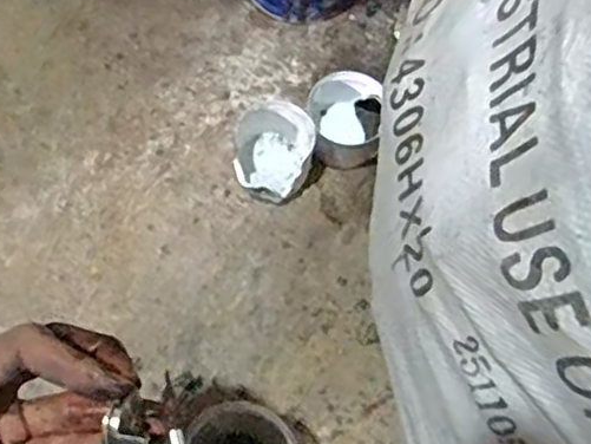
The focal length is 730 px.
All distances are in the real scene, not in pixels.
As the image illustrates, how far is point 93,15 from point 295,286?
1.028 feet

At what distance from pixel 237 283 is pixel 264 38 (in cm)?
23.2

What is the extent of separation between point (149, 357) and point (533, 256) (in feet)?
1.078

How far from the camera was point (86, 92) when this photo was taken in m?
0.622

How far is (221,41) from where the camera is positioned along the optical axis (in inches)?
25.74

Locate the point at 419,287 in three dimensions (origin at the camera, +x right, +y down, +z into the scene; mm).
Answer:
(62, 33, 385)

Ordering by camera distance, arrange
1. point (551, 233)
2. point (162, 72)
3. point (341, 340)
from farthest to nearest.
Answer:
point (162, 72), point (341, 340), point (551, 233)

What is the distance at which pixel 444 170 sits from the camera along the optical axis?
1.216ft

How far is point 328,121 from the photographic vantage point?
63.9 cm

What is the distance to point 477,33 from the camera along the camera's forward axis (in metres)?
0.372

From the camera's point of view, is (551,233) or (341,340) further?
(341,340)

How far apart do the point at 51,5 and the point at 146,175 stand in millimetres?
199

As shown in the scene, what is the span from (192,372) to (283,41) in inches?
12.04

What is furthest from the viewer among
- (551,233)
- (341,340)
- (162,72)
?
(162,72)

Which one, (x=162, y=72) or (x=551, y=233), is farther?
(x=162, y=72)

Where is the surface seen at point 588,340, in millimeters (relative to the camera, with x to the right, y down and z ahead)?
(109, 44, 291)

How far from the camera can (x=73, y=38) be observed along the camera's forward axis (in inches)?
25.21

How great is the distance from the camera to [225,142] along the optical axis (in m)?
0.615

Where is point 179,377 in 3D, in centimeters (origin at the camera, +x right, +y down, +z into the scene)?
(-8.8, 11.6, 54.6)

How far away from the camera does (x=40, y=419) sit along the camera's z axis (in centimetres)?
29.2

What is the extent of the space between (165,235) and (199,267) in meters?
0.039

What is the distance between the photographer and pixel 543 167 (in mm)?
306
